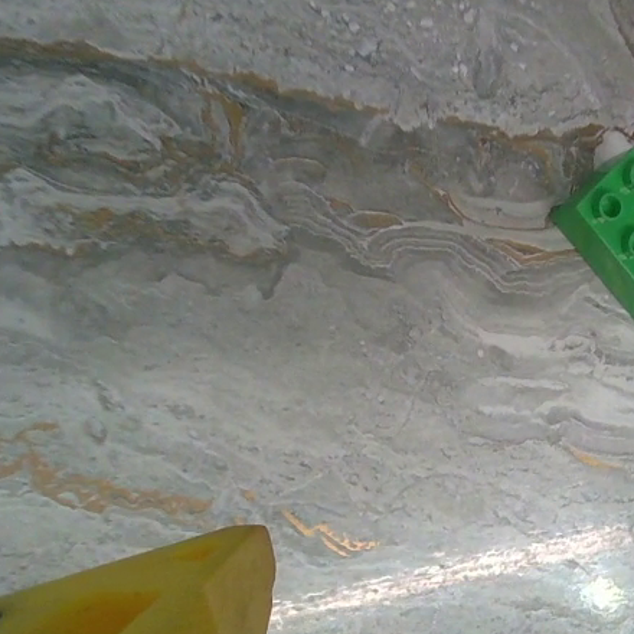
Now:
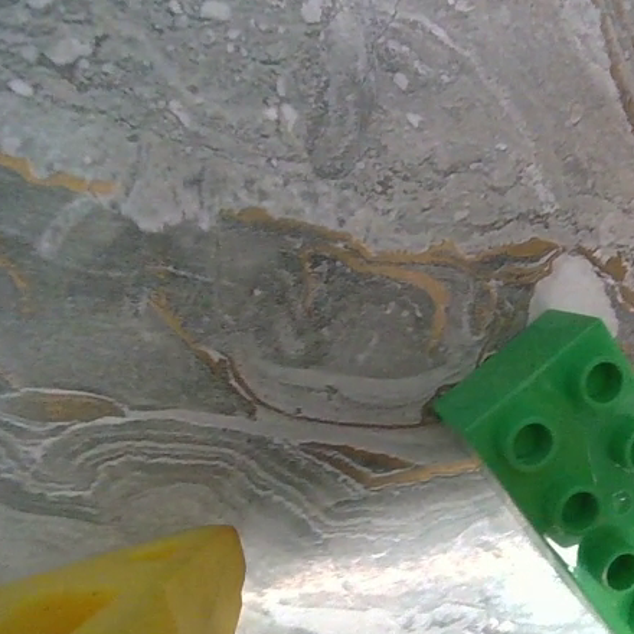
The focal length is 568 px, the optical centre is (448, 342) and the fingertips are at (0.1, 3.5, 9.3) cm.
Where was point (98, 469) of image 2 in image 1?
[392, 252]
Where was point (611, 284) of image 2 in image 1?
out of view
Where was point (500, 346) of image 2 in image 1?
[581, 183]
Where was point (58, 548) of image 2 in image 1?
[377, 295]
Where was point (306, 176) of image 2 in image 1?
[474, 99]
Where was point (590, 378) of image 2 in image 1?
out of view
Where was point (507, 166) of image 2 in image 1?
[572, 85]
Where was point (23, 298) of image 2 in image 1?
[355, 167]
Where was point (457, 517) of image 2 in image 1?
[571, 282]
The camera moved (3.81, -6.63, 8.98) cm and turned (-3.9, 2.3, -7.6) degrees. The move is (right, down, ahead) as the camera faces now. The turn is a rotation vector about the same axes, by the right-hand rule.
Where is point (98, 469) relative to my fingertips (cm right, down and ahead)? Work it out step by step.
Match in image 1: (392, 252)
Lens distortion: small
Corrected for the turn = (392, 252) rotated by (3.9, -2.3, 7.6) degrees = (383, 203)
Disparity in x = 383 - 98 = 285 px
Pixels from centre = 383 - 448 = -65 px
Depth = (focal length * move right - pixels from centre * move ahead) / disparity = (568 * 3.81 - (-65) * 8.98) / 285 = (2164.08 - (-583.7)) / 285 = 2747.78 / 285 = 9.6 cm
Right of the camera = (x - centre x) * depth / focal length = (98 - 448) * 9.6 / 568 = -5.9 cm
Down from the camera = (y - centre y) * depth / focal length = (469 - 342) * 9.6 / 568 = 2.1 cm
From the fingertips = (right, down, depth) - fingertips = (-5.9, 2.1, 9.6) - (0.1, 3.5, 9.3) = (-6.0, -1.4, 0.3) cm
Between the fingers? no
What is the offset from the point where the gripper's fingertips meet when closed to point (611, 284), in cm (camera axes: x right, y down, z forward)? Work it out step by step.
Match in image 1: out of view, so can't triangulate
Estimated depth ~ 12.0 cm
Right of the camera = (x - centre x) * depth / focal length = (611 - 448) * 12.0 / 568 = 3.4 cm
Down from the camera = (y - centre y) * depth / focal length = (284 - 342) * 12.0 / 568 = -1.2 cm
From the fingertips = (right, down, depth) - fingertips = (3.4, -1.2, 12.0) - (0.1, 3.5, 9.3) = (3.3, -4.7, 2.7) cm
Between the fingers? no
